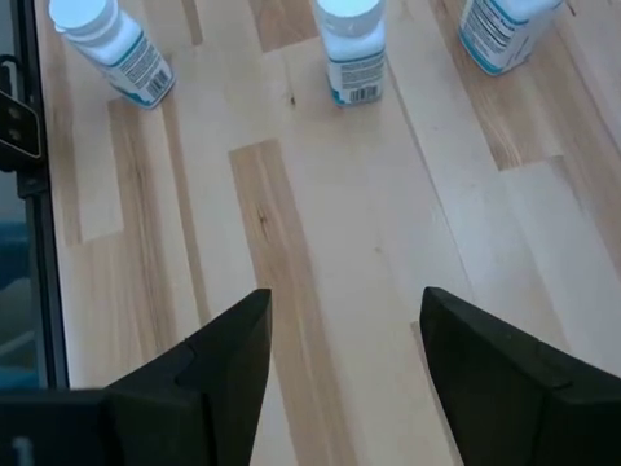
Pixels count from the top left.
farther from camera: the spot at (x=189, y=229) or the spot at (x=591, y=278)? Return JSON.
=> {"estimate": "spot at (x=189, y=229)"}
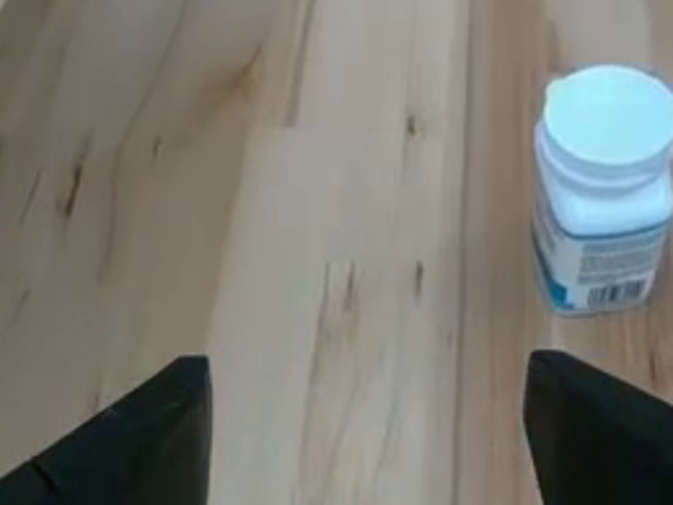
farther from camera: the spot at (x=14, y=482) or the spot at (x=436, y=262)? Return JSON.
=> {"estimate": "spot at (x=436, y=262)"}
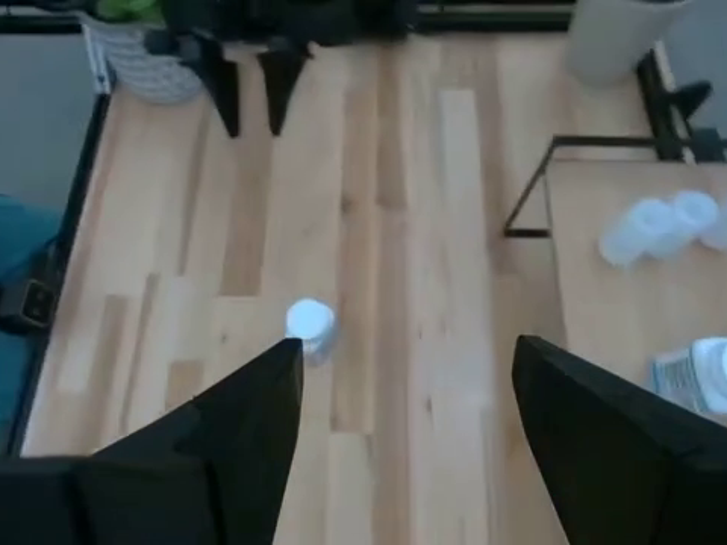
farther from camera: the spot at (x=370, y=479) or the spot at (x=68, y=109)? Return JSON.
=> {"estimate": "spot at (x=68, y=109)"}
